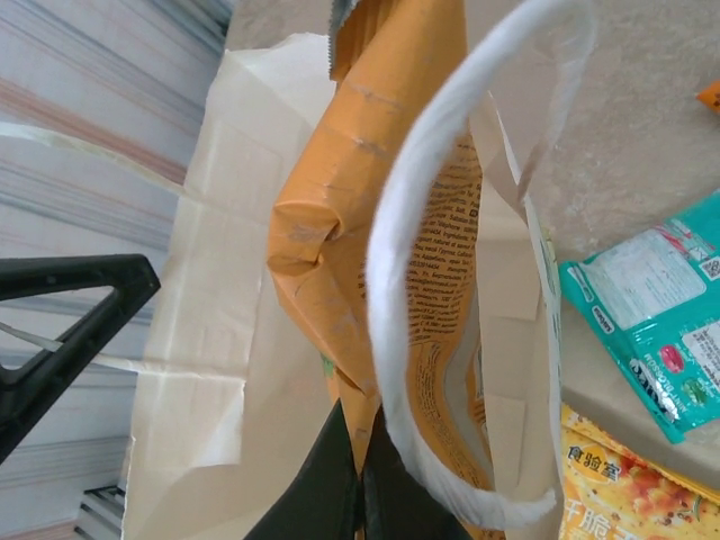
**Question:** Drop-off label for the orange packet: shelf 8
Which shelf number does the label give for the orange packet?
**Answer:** The label gives shelf 8.

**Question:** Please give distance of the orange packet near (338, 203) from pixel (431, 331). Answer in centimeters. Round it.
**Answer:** 5 centimeters.

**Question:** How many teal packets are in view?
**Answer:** One teal packet

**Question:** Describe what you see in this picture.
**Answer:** A black gripper is holding a crinkled orange packet in a pale paper bag with a white rope handle, with a teal packet and a yellow-orange packet lying to the right and striped fabric to the left.

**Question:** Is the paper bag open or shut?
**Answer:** Open at the top

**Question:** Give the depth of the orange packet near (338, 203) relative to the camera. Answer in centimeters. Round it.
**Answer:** 8 centimeters.

